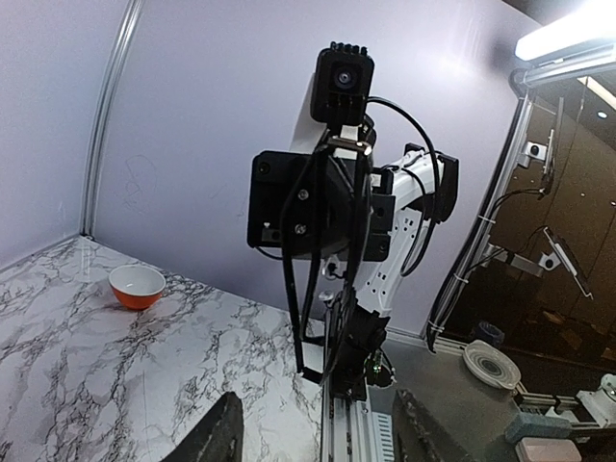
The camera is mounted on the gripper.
### Quick one: depth of point <452, 259>? No need to be exact. Spell it out.
Seven hundred seventy-six millimetres.

### Which sits closer to the camera, point <290, 87> or point <562, 287>, in this frame?
Point <290, 87>.

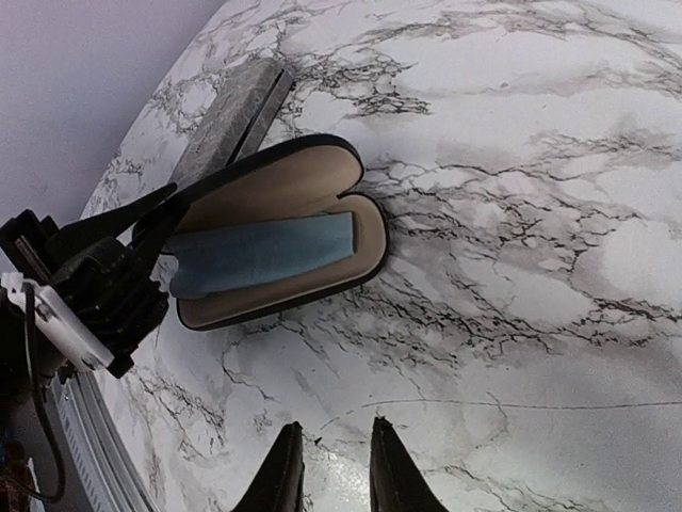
### Quick one: depth of point <247, 408>? No need to be exact. Spell it out.
Two hundred thirty millimetres.

### Which sits closer to the camera, point <529, 355> or point <101, 293>, in this frame?
Point <101, 293>.

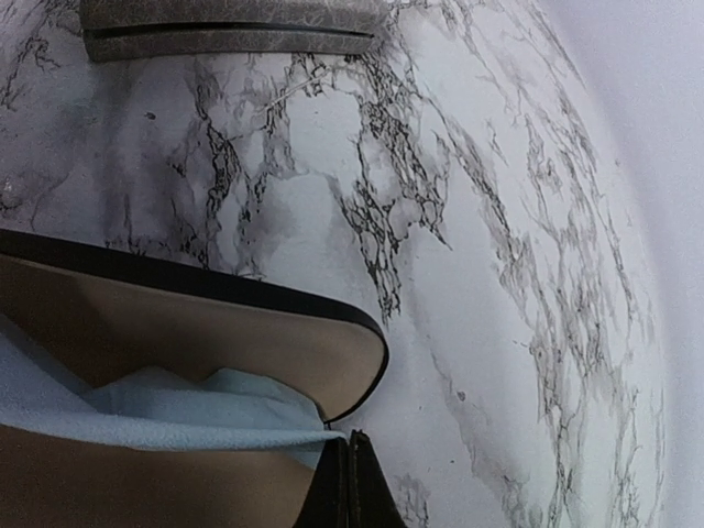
### Quick one: depth of point <374, 84>? No need to be exact. Spell it out.
Two hundred eight millimetres.

### Which sits closer to the camera, point <443, 54> or point <77, 177>, in this frame?
Point <77, 177>.

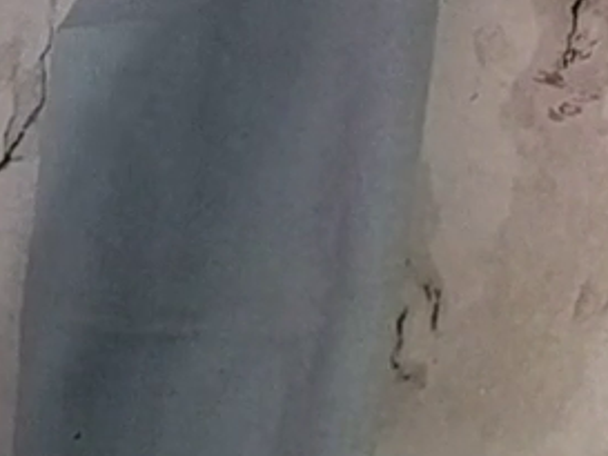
### Quick one: depth of point <148, 357>? No need to be exact. Spell it out.
One hundred twenty millimetres.

